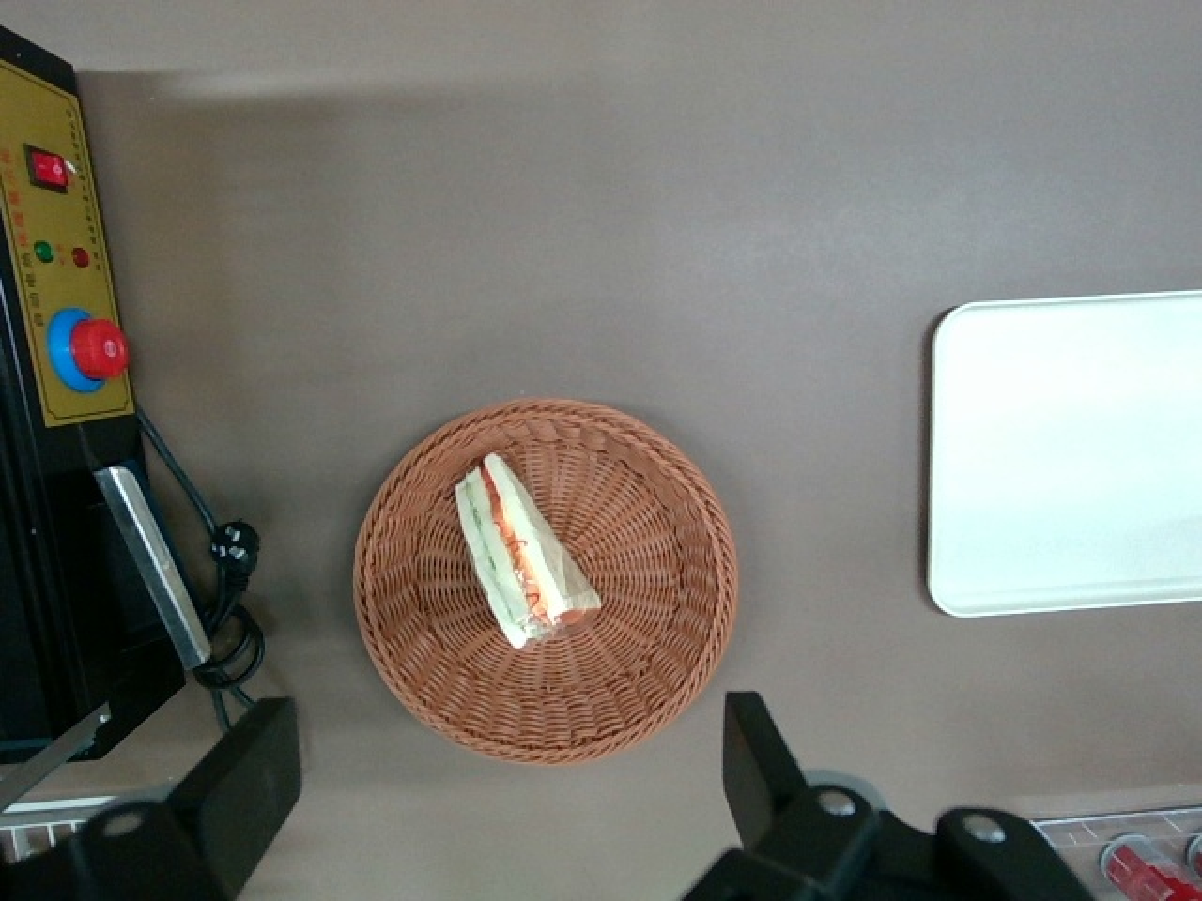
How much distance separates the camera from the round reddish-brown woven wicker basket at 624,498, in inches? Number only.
23.1
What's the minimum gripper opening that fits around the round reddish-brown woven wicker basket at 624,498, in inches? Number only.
11.3
